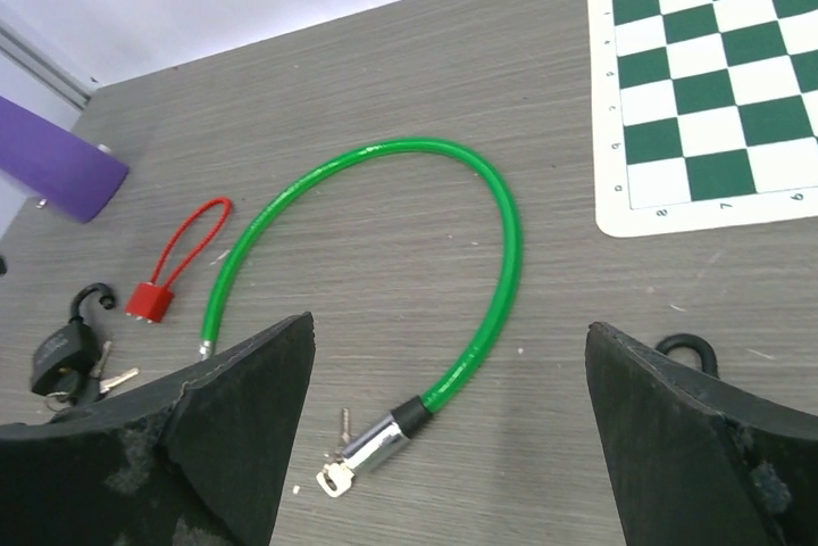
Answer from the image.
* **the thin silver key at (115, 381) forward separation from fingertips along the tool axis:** 11.9 cm.
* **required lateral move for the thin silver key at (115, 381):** Left.
